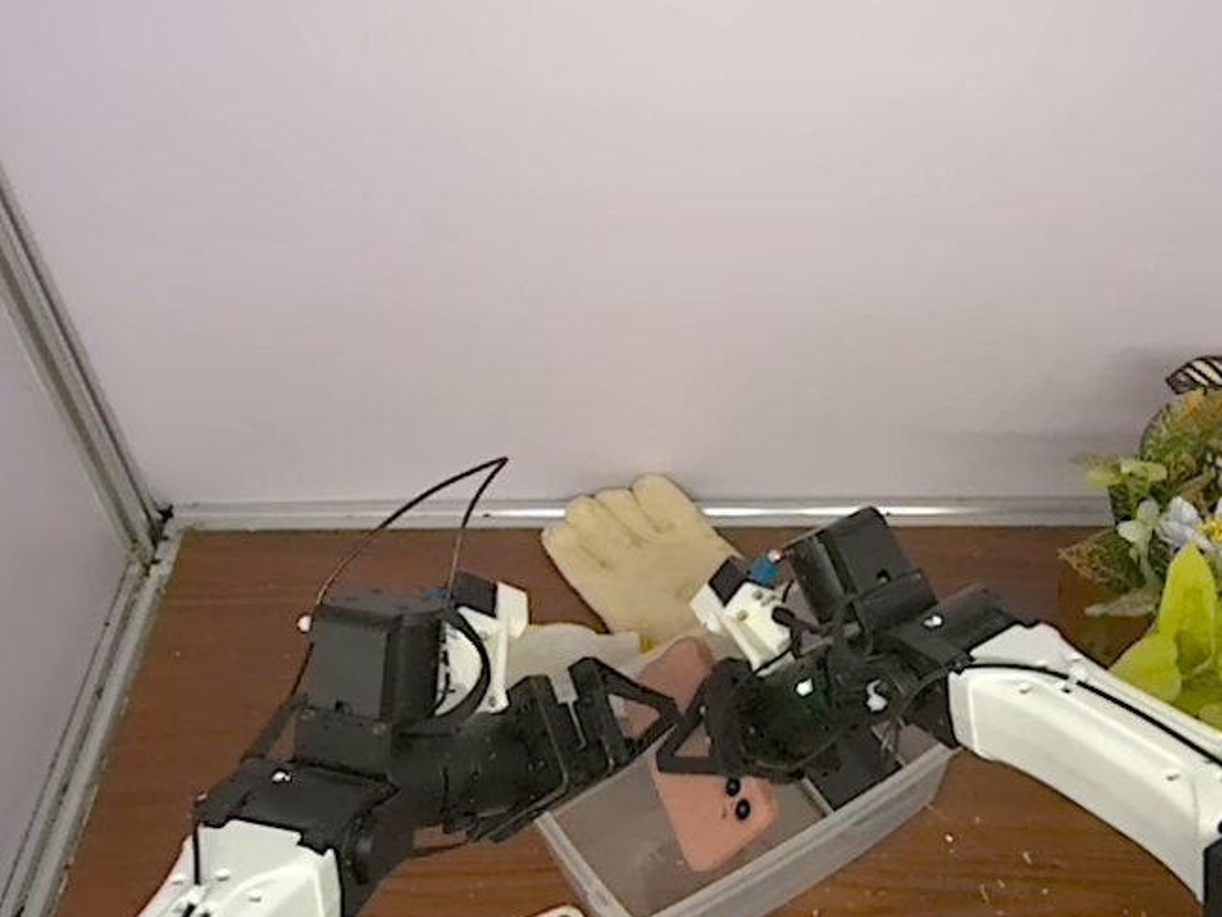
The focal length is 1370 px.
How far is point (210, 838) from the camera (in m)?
0.59
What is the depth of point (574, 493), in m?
1.23
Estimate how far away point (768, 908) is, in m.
0.98
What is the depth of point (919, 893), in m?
0.99
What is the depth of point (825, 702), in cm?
82.3
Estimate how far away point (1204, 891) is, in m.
0.57
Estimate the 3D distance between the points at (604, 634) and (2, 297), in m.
0.53
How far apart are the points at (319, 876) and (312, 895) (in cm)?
0.8
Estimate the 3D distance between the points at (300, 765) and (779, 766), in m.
0.31
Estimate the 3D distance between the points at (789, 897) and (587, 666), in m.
0.31
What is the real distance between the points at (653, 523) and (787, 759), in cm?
42.2
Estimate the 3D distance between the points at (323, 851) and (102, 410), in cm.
73.3
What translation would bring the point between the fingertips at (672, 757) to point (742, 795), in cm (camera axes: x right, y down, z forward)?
4.6, 1.9, -6.0
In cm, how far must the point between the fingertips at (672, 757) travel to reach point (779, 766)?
9.5
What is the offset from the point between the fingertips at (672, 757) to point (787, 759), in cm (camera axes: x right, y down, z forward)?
7.4, -0.5, -7.4
